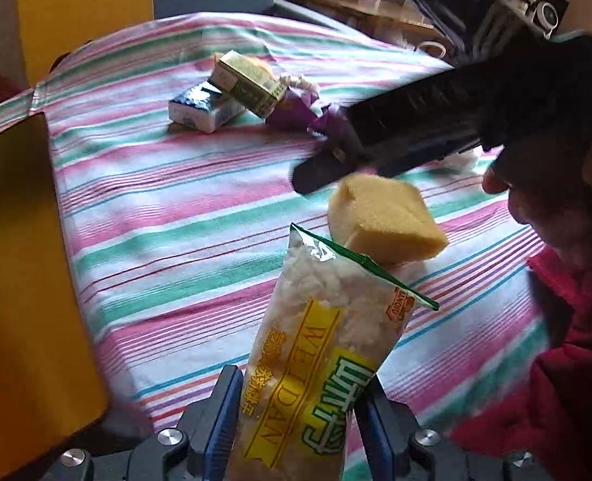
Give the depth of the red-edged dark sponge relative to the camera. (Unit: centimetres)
not in view
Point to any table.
[174, 209]
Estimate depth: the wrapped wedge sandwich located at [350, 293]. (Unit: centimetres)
no wrapped wedge sandwich visible
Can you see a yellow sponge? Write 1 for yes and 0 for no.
1
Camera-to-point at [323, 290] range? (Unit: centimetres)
10.1 centimetres
